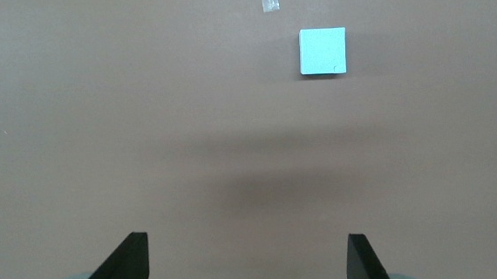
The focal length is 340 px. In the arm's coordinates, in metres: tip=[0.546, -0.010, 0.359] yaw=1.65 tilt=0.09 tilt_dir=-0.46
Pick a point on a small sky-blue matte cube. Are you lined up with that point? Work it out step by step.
Small sky-blue matte cube: pixel (323, 45)
Where the gripper would land: (275, 113)
Gap right in the image ≈ 0.068 m
Gap up in the image ≈ 0.099 m
Image right, in the arm's axes = (cos(yaw), sin(yaw)) = (cos(1.65), sin(1.65)) = (-0.079, 0.997)
Image up, in the arm's axes = (-sin(yaw), cos(yaw)) = (-0.997, -0.079)
Move = gap right × image right + gap up × image up = 0.068 × (-0.079, 0.997) + 0.099 × (-0.997, -0.079) = (-0.104, 0.060) m
Target = tip + move = (0.546, -0.010) + (-0.104, 0.060) = (0.442, 0.050) m
Length of the move = √((-0.104)² + 0.060²) = 0.120 m
Lined up (within 0.02 m)? 0.120 ≥ 0.02, so no
